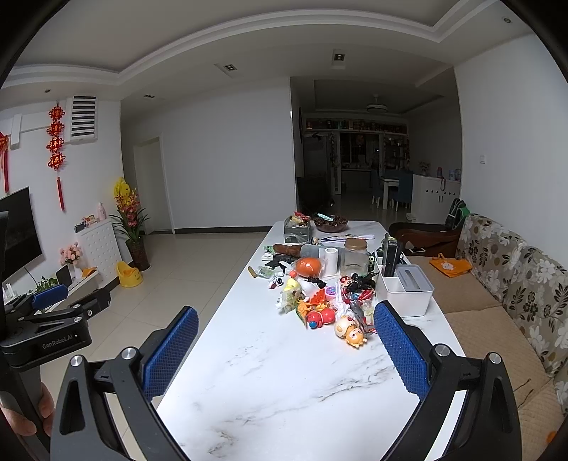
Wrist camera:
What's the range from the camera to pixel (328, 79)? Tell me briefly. I'd estimate 2.78 m.
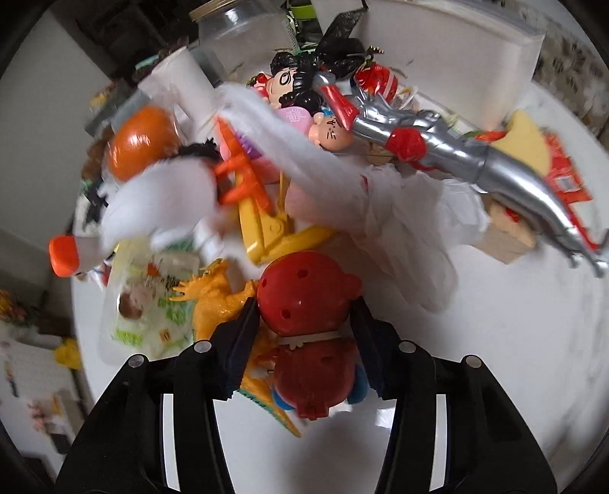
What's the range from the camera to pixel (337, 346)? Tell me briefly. I'd estimate 0.10 m.
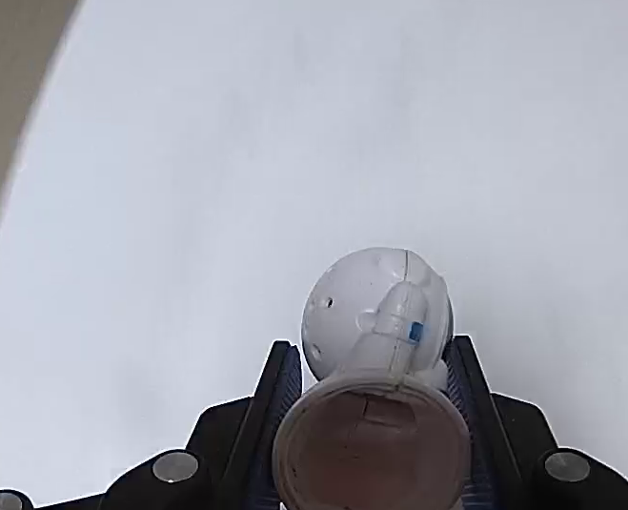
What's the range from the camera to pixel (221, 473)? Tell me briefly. I'd estimate 0.09 m.
